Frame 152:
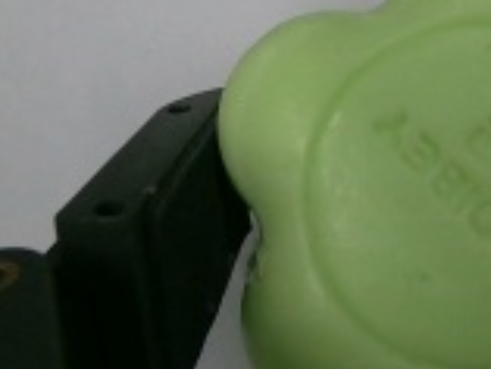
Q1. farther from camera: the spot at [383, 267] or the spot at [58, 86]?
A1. spot at [58, 86]

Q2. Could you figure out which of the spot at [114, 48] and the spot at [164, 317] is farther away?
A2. spot at [114, 48]

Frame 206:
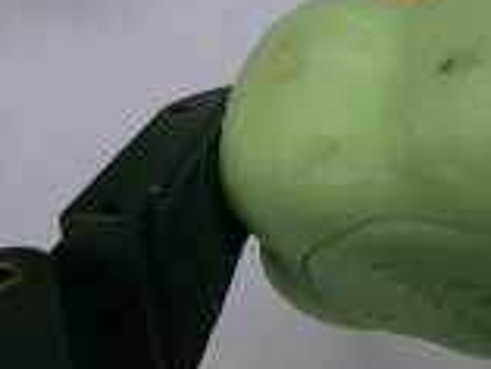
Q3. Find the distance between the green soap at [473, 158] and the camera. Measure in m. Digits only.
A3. 0.063

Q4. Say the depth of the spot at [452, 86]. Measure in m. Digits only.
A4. 0.064

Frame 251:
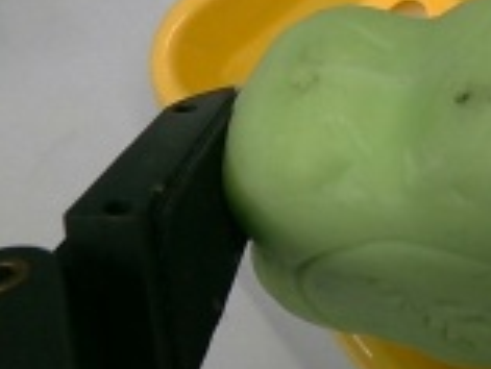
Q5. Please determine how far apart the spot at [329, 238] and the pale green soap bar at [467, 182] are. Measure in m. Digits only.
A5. 0.018

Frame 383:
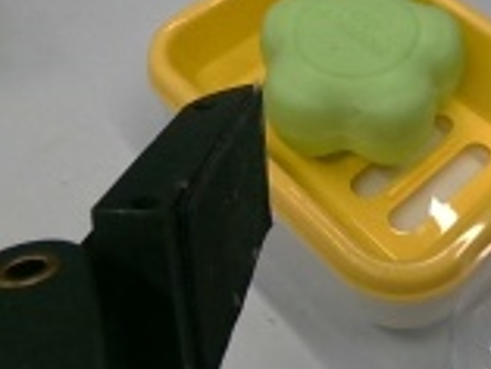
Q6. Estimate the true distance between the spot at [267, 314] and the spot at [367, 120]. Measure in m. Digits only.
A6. 0.064

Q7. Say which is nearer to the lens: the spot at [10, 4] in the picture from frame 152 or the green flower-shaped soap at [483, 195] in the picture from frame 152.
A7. green flower-shaped soap at [483, 195] in the picture from frame 152

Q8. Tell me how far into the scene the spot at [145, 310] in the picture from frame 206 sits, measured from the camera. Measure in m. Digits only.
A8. 0.074

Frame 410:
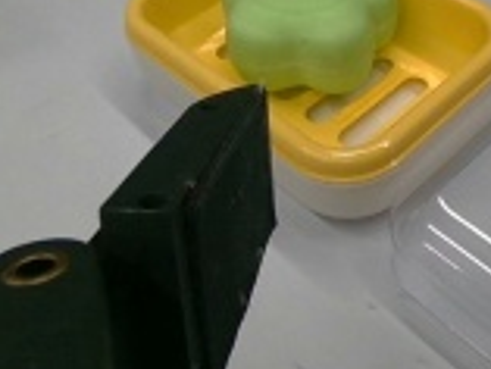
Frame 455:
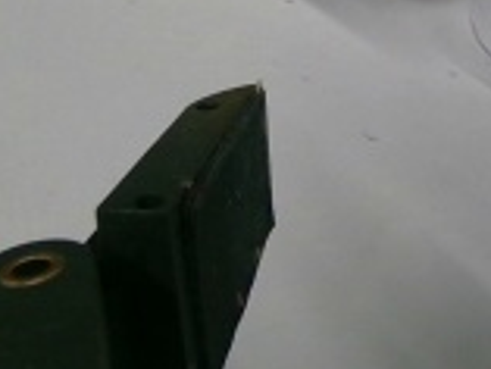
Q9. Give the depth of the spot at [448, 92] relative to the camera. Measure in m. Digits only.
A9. 0.161

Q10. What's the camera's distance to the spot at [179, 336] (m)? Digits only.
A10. 0.076

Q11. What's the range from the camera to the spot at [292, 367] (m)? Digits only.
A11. 0.138

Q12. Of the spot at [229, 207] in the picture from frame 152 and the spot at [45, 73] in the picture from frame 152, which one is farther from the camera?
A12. spot at [45, 73] in the picture from frame 152

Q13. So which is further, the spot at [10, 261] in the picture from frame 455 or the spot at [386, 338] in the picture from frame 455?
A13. spot at [386, 338] in the picture from frame 455

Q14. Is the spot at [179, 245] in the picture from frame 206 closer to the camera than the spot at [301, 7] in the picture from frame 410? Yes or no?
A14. yes

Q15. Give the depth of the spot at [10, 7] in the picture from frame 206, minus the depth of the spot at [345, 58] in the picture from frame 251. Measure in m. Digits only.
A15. 0.176

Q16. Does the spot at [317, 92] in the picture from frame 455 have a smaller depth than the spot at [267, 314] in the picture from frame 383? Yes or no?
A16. yes

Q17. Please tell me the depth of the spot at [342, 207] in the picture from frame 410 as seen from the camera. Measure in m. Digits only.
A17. 0.214

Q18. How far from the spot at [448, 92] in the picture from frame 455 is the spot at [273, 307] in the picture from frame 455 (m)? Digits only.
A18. 0.066

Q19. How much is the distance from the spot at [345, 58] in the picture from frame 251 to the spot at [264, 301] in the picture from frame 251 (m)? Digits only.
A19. 0.110

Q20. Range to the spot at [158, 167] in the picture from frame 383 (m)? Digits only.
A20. 0.082

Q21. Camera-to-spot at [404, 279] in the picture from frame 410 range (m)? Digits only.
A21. 0.212

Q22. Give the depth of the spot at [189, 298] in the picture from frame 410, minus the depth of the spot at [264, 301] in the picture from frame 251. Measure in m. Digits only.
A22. -0.101

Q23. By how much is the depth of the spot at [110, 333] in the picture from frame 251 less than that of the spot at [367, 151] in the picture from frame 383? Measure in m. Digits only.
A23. 0.127

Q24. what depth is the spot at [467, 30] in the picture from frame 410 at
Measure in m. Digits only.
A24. 0.234

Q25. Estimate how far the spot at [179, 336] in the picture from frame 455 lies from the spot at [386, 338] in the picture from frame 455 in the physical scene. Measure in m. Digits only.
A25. 0.070

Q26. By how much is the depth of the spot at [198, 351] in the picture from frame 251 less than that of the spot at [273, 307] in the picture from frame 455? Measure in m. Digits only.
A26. 0.064

